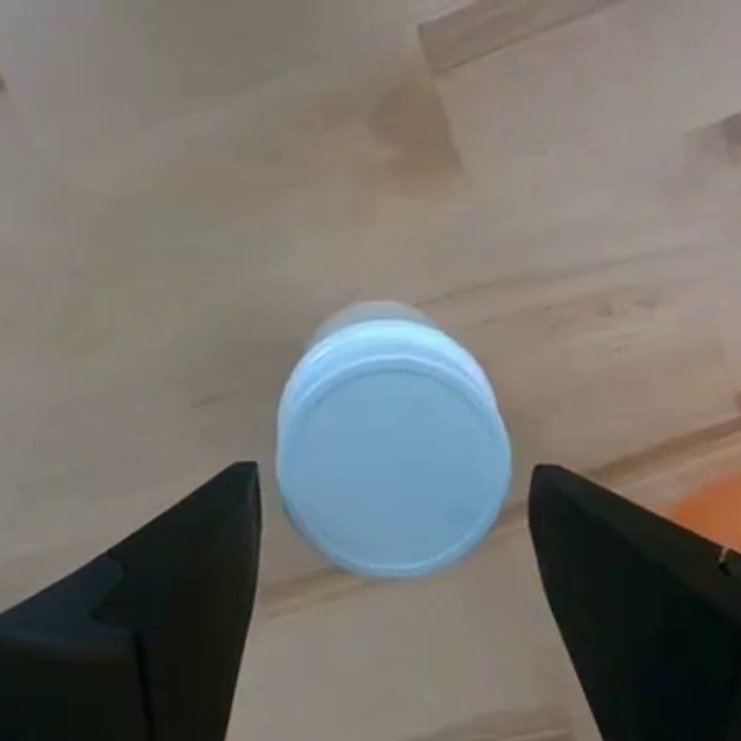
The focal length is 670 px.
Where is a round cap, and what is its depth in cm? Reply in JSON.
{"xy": [394, 449], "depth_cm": 9.9}
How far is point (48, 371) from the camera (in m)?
0.171
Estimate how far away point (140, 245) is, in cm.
16.5
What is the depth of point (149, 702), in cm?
6.0
